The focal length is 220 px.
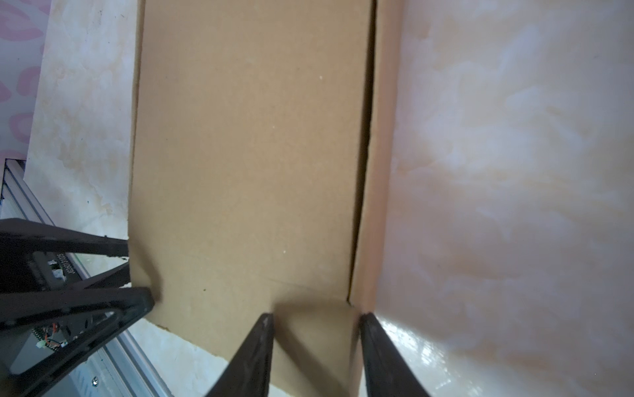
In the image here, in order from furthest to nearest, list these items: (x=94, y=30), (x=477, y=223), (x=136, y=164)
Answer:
(x=94, y=30) → (x=136, y=164) → (x=477, y=223)

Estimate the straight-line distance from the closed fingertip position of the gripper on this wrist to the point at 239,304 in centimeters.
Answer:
3.5

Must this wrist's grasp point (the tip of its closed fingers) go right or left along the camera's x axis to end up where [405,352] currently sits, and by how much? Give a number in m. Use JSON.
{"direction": "right", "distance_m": 0.050}

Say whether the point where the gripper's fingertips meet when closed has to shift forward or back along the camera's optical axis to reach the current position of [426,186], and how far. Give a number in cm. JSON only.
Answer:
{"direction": "forward", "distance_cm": 2.2}

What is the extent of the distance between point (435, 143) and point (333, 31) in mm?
71

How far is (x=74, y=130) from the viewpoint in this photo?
29.9 cm

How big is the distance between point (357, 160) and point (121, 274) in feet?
0.59

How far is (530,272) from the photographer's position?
9.9 centimetres

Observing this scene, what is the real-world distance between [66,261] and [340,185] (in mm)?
416

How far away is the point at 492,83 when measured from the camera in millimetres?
104

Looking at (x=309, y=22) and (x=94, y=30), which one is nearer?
(x=309, y=22)

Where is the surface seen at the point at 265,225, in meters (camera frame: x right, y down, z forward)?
(-0.021, 0.010, 0.095)

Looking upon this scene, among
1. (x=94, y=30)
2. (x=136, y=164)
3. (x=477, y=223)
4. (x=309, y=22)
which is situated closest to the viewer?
(x=309, y=22)

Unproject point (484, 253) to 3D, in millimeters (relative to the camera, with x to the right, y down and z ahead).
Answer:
(81, 24, 106)

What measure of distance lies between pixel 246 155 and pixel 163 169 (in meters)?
0.06

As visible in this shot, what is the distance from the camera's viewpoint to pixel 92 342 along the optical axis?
0.12 metres

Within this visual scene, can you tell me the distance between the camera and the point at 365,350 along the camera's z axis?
0.09 meters

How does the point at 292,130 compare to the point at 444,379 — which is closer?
the point at 292,130

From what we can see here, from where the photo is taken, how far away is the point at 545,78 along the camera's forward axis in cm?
9.7

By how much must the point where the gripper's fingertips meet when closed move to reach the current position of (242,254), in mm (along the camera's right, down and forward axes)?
(-32, -27, 6)

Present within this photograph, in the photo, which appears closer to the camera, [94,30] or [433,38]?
[433,38]

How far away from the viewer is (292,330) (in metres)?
0.09

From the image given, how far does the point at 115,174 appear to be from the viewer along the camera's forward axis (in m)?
0.25

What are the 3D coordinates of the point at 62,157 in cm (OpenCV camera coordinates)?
(-35.8, -5.5, 31.5)

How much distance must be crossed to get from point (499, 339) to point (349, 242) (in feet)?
0.30

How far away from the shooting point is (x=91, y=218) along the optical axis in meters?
0.28
